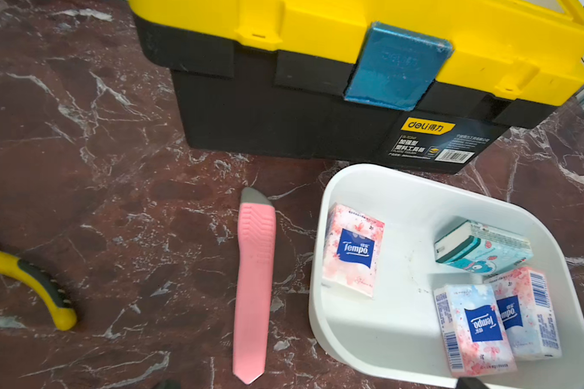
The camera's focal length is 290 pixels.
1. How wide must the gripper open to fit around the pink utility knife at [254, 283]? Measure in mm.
29 mm wide.
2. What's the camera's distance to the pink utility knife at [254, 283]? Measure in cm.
Estimated at 24.4 cm.
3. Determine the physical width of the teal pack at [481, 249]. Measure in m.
About 0.053 m.
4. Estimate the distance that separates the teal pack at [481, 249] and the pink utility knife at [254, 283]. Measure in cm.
approx 21.5 cm
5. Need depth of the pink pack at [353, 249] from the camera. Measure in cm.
Roughly 25.9 cm.
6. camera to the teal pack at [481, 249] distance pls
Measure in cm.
Somewhere near 27.8 cm.
